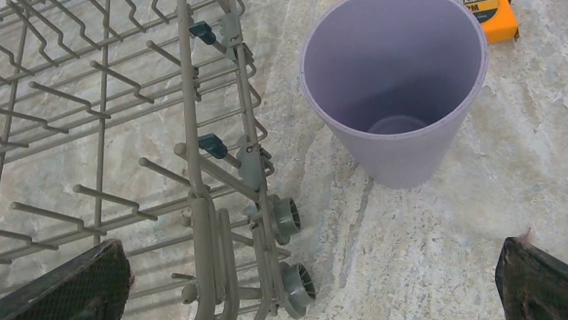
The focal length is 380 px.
<question>Would the dish rack at (73, 65) sit on the right once the photo is rotated through 180 degrees?</question>
<answer>Yes</answer>
<question>If I slice the image with a vertical cut through the gripper, which piece, right or left, would contain the opaque lavender tumbler at (396, 59)?</question>
<answer>Right</answer>
<question>To centre the dish rack at (73, 65) in a zoomed-in view, which direction should the image itself be dragged, left or right?</question>
<answer>Right</answer>
<question>Before grasping, the arm should get the opaque lavender tumbler at (396, 59) into the image centre. Should the camera yaw left or right?</question>
<answer>Right</answer>
